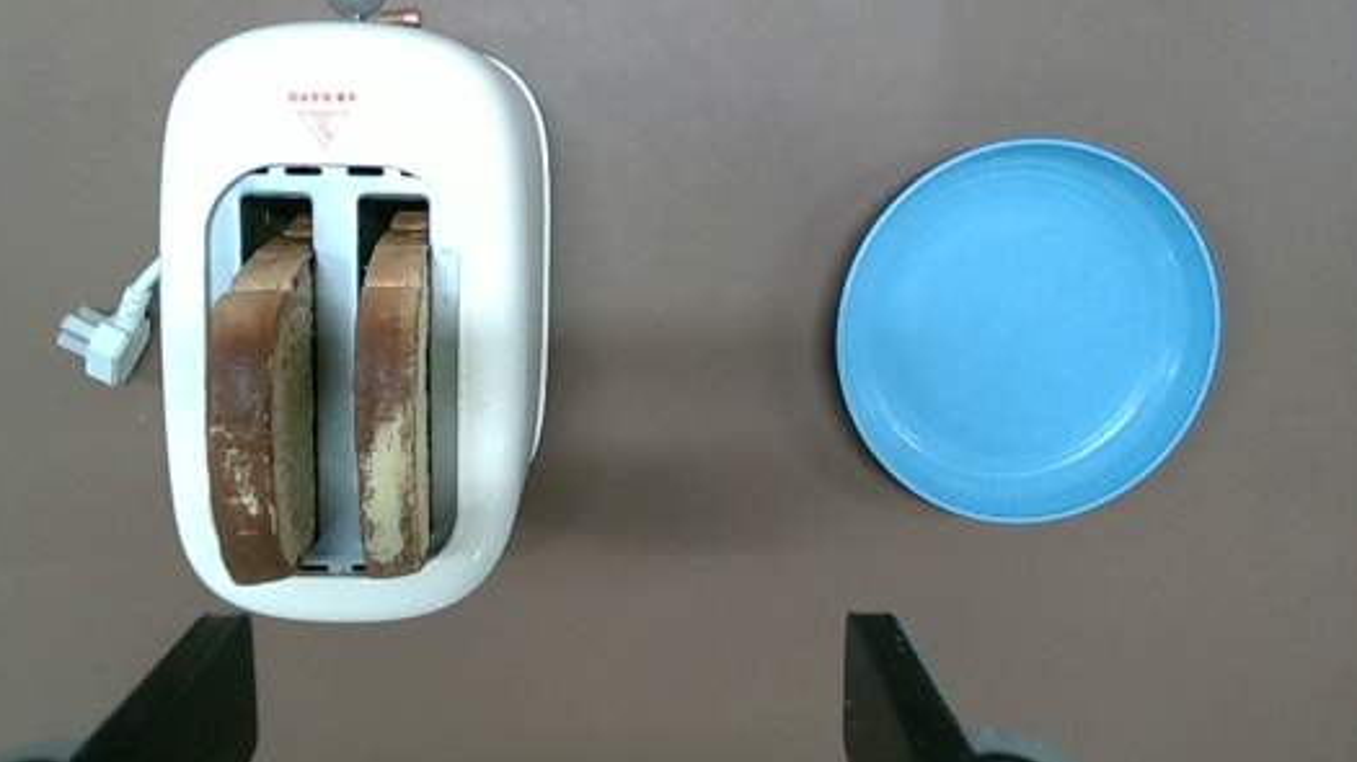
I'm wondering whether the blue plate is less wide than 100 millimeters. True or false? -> False
